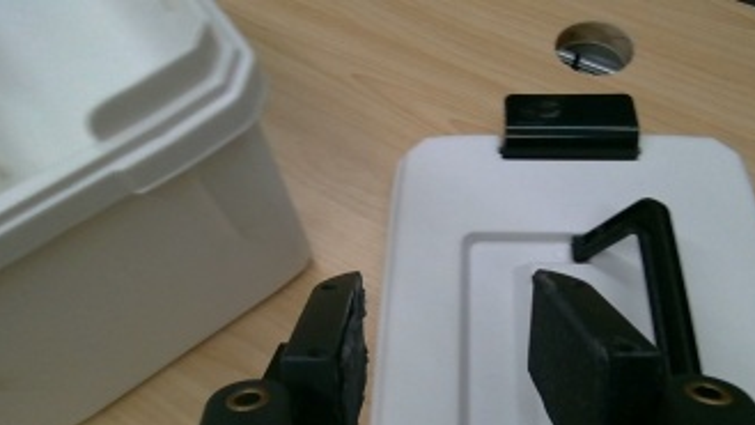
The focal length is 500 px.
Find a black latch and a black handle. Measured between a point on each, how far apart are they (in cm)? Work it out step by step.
Black latch: at (570, 127), depth ≈ 25.3 cm
Black handle: at (648, 244), depth ≈ 18.3 cm
Difference across the image ≈ 6.4 cm
Depth difference = 25.3 − 18.3 = 7.0 cm
Distance = √(difference across the image² + depth difference²) = √(6.4² + 7.0²) = 9.5 cm
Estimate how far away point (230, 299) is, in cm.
23.3
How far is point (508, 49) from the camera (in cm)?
32.3
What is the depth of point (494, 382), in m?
0.223
